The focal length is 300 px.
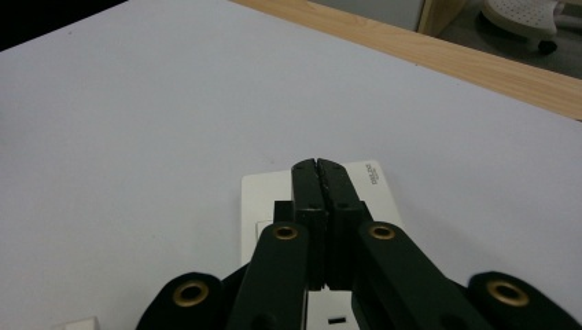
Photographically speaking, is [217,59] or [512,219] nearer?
[512,219]

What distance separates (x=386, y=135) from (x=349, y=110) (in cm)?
3.9

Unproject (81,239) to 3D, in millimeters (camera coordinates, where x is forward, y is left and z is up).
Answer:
(188, 133, -48)

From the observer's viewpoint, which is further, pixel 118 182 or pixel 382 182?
pixel 118 182

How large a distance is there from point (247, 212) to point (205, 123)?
0.381ft

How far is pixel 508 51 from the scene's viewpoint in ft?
4.379

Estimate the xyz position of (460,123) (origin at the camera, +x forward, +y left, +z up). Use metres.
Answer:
(0.234, -0.134, 0.033)

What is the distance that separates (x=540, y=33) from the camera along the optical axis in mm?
1291

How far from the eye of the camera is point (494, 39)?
1.407 metres

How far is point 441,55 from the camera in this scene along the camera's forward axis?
32.7cm

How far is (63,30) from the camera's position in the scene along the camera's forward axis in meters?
0.385

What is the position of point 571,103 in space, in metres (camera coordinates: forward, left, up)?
(0.267, -0.253, 0.055)

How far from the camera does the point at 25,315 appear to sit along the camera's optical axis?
0.529 ft

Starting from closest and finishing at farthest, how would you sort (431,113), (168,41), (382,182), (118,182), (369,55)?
(382,182)
(118,182)
(431,113)
(369,55)
(168,41)

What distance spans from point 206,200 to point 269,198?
5.5cm

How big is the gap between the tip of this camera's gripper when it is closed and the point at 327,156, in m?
0.111

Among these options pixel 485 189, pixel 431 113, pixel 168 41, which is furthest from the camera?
pixel 168 41

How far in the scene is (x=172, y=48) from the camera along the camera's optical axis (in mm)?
337

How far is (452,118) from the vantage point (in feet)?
0.776

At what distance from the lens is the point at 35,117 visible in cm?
27.3

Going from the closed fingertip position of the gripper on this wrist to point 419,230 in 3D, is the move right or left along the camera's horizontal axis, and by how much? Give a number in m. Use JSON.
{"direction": "right", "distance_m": 0.069}

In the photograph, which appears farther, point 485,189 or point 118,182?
point 118,182

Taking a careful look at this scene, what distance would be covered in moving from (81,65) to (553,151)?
445 millimetres

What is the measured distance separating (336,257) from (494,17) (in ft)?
5.817

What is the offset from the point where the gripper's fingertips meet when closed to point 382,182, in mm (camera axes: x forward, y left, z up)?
(60, -44, -4)

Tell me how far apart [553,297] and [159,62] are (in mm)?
368

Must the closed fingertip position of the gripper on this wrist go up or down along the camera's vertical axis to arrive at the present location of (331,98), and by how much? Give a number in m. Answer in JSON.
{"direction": "up", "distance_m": 0.065}
